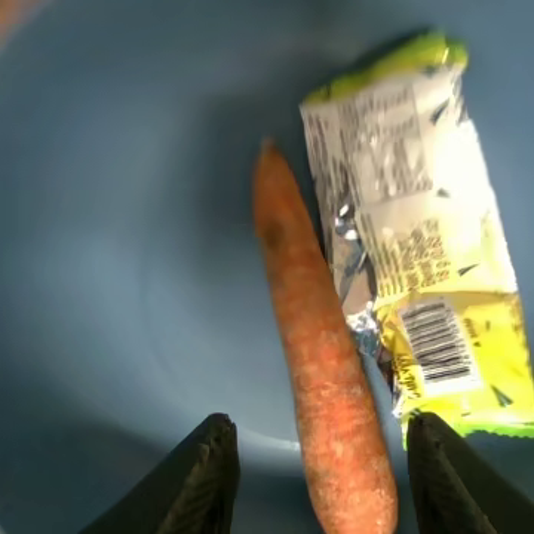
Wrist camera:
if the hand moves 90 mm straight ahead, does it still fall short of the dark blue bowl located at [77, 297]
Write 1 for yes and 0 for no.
0

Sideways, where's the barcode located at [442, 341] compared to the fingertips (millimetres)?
right: 39 mm

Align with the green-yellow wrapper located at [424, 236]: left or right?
right

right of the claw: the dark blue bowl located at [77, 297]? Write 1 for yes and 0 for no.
0

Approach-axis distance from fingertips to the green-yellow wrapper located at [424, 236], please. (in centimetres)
~6.9 cm

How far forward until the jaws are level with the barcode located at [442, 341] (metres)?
~0.051 m

